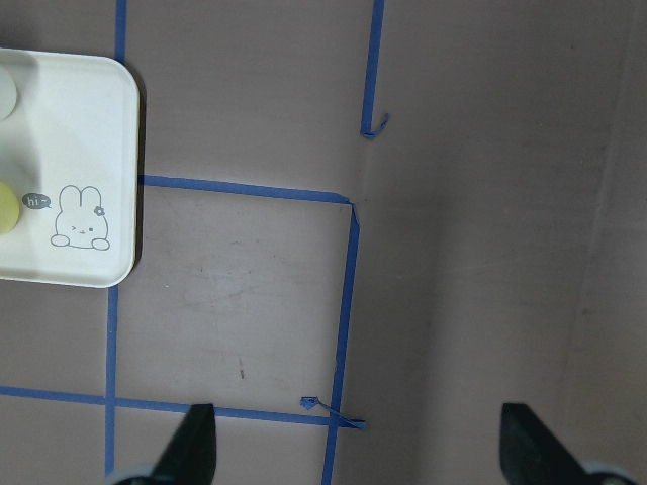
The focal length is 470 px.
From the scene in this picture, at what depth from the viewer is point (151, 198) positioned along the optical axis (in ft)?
1.53

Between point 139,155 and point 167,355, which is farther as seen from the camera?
point 167,355

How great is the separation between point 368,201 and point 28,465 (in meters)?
0.47

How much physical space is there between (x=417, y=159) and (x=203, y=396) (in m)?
0.33

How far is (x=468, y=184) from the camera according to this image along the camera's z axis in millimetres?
463

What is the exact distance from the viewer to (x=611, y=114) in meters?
0.45

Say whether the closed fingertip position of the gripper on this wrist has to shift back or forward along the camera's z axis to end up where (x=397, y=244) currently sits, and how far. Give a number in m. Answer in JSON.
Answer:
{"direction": "forward", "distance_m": 0.313}

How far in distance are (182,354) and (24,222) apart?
206 mm

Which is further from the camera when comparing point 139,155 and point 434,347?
point 434,347

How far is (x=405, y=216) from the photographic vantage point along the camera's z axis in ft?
1.54

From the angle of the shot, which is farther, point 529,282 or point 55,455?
point 55,455

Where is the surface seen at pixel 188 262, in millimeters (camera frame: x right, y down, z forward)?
(-140, 18, 477)

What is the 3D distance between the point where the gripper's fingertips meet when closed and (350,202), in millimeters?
322

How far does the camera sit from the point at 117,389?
0.50m

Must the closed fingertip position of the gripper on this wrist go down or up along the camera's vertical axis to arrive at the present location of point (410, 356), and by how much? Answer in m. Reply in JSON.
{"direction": "down", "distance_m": 0.060}

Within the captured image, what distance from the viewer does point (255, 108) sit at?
0.45 metres

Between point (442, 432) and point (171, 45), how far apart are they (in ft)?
1.58

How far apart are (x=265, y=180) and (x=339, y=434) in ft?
0.93

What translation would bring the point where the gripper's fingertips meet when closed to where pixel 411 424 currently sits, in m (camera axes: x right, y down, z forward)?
(0.080, 0.137, 0.345)

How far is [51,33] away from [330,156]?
0.29m

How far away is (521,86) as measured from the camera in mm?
447

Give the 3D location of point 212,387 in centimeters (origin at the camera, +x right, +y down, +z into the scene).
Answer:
(-12.1, 15.2, 49.9)

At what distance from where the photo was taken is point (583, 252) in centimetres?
47.3

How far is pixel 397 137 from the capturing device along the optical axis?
0.46 meters

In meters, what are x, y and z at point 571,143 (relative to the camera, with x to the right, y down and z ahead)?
(0.239, -0.098, 0.456)
